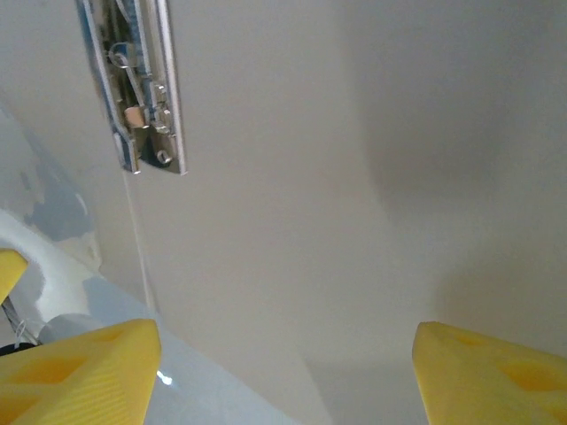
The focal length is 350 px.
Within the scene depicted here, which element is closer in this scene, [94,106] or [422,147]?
[422,147]

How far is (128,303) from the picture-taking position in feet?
0.76

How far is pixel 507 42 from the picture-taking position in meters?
0.07

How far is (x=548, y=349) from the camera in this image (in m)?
0.08

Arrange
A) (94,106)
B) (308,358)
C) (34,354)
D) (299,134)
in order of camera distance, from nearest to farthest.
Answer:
1. (34,354)
2. (299,134)
3. (308,358)
4. (94,106)

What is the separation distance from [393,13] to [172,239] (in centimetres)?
13.1

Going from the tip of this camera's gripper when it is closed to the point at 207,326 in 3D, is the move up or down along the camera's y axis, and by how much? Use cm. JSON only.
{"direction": "down", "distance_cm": 2.5}

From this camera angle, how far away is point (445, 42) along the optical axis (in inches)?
2.79

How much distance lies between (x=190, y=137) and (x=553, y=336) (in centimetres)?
12.3

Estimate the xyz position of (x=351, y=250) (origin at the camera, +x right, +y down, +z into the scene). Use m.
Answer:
(0.021, 0.011, 0.105)

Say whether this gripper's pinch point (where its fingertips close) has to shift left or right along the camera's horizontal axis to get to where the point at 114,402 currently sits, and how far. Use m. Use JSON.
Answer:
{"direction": "left", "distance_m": 0.036}

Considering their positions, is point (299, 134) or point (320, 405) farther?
point (320, 405)

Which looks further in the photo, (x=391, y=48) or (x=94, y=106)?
(x=94, y=106)

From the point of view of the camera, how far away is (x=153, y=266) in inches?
7.38

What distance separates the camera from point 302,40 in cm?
8.9

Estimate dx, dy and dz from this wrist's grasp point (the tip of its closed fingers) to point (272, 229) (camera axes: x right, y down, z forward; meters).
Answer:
(-0.005, -0.028, 0.028)

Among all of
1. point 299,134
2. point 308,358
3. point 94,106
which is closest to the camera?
point 299,134

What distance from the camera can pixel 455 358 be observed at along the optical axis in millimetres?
72

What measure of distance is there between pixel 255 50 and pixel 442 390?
0.10m

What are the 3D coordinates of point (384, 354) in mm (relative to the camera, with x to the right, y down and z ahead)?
(34, 47, 114)

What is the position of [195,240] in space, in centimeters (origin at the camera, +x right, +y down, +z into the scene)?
(-3.8, 1.2, 15.4)

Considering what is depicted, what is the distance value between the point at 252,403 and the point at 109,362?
13.5 centimetres

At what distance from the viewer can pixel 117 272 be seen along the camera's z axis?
8.74 inches

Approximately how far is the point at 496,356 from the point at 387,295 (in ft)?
0.12

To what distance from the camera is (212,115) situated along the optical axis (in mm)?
118

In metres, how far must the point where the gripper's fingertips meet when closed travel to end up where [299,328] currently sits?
0.04

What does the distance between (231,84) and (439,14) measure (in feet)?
0.20
